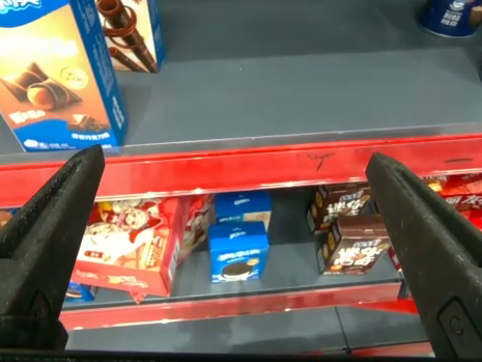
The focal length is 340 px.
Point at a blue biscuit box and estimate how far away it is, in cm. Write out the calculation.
Position in the image: (236, 239)
Opposite edges: (211, 253), (267, 249)
Size in the image = √((267 − 211)² + (253 − 249)²) = 56 px
Physical size ≈ 9.5 cm
Depth = focal length × physical size / size in the image = 340 × 9.5 / 56 = 57.7 cm
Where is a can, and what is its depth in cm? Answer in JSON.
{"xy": [455, 9], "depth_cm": 38.4}
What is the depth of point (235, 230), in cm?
57.4
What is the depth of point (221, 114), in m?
0.34
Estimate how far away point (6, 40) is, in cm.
22.1
